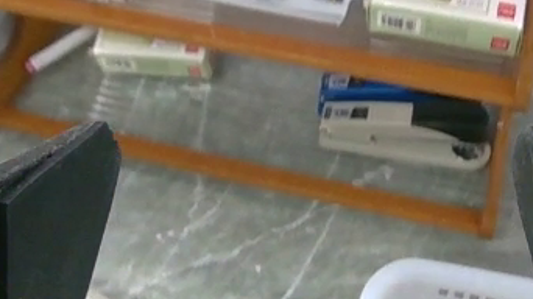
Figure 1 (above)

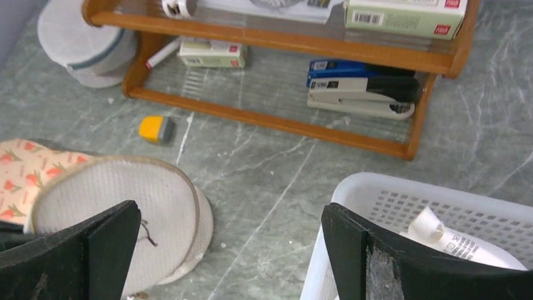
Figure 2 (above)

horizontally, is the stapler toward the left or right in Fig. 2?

Right.

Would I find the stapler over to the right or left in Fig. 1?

Right.

